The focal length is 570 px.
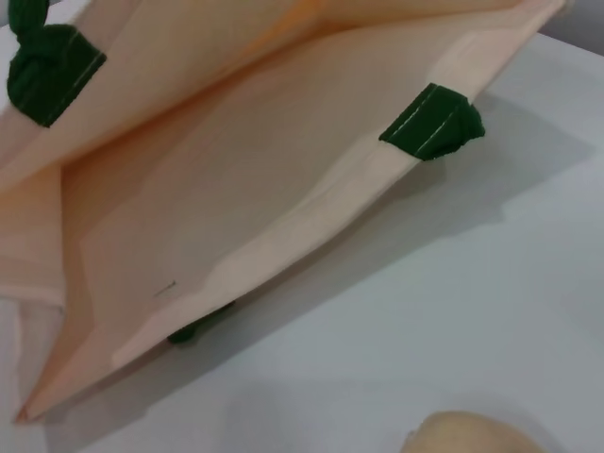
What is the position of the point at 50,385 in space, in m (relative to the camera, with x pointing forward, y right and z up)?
(0.262, -0.117, -0.072)

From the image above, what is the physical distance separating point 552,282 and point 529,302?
0.016 m

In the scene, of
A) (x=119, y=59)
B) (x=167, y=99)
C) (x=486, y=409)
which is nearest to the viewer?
(x=486, y=409)

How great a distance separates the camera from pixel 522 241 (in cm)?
28.6

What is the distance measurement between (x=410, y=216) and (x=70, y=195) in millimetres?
226

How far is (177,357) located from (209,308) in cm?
3.3

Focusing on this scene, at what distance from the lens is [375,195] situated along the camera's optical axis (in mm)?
281

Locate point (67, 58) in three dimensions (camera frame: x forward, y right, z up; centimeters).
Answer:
(22.7, -9.5, 6.7)

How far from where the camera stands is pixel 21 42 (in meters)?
0.214

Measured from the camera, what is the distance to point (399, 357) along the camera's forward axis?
254 mm

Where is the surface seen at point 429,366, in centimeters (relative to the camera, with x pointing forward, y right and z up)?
(24.8, 5.2, -6.0)

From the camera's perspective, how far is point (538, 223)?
293 millimetres

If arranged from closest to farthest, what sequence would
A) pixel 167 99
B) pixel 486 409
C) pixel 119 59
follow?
pixel 486 409, pixel 119 59, pixel 167 99

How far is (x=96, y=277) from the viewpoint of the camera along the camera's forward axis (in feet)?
1.038

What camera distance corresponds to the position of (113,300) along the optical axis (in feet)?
0.974

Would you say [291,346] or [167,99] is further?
[167,99]

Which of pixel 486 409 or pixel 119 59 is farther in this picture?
pixel 119 59

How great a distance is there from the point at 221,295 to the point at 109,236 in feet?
0.357

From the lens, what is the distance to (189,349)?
11.05 inches

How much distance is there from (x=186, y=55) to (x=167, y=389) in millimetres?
195

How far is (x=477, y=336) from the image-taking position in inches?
9.99

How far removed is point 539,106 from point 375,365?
208 millimetres
